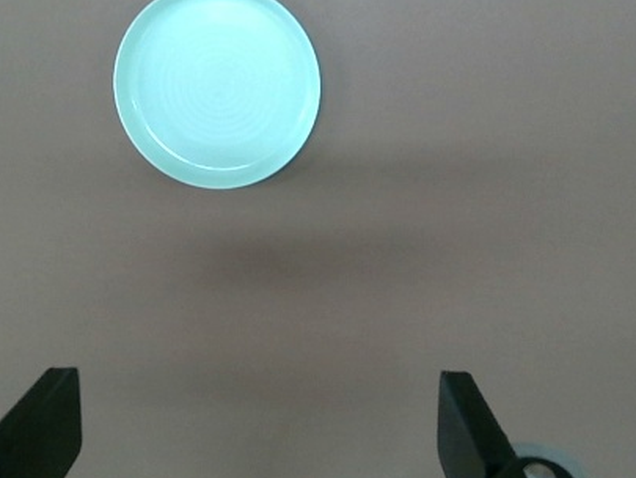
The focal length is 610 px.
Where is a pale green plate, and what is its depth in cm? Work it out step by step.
Location: (217, 69)
Endpoints: (113, 84), (319, 84)
Size in the image = 319 - 113 = 206 px
True size ~ 18.5 cm
Distance from the camera = focal length * true size / size in the image = 610 * 18.5 / 206 = 54.8 cm
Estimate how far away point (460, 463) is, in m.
0.128
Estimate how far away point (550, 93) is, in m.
0.552
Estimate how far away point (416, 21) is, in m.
0.543
